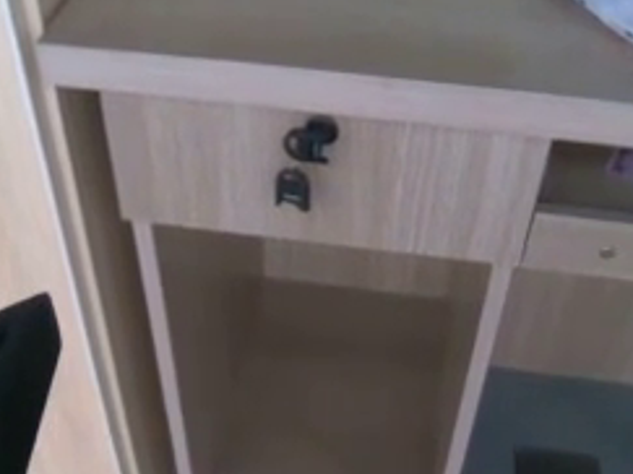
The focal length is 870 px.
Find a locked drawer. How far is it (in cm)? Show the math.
Pixel: (240, 170)
Endpoints: (114, 156), (536, 203)
Size in pixels = √((536 - 114)² + (203 - 156)²) = 425 px
Actual size ≈ 28.4 cm
Distance = focal length × actual size / size in pixels = 870 × 28.4 / 425 = 58.1 cm
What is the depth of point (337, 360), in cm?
108.4
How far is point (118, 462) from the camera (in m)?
0.841
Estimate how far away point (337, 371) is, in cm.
107.2
